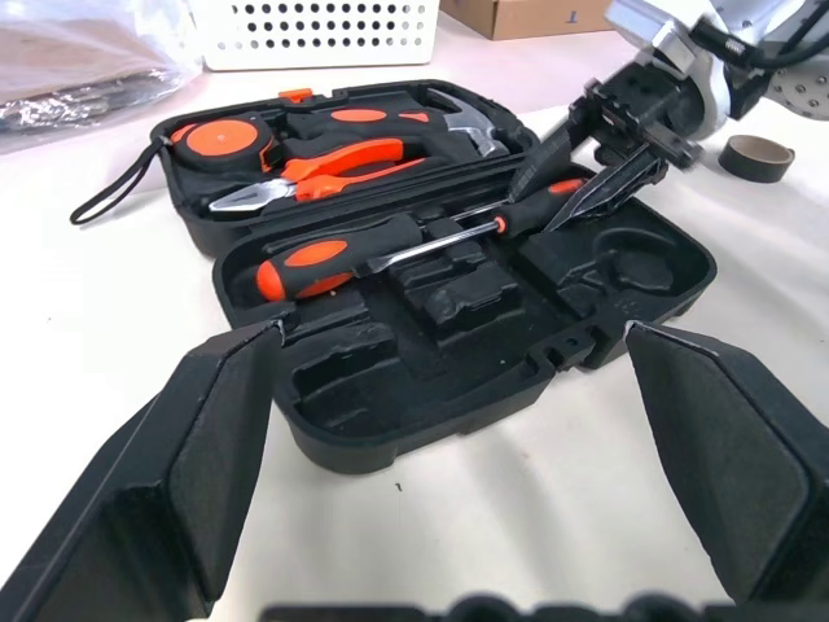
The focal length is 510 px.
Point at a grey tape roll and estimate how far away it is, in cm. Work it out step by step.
Location: (759, 157)
Opposite edges: (724, 148), (786, 169)
Span in the image = sqrt((786 - 724)**2 + (169 - 148)**2) = 65 px
Actual span ~ 4.8 cm
Depth = focal length * actual span / span in the image = 510 * 4.8 / 65 = 37.7 cm
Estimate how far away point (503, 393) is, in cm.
21.0
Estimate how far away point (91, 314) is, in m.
0.24
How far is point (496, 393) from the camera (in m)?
0.21
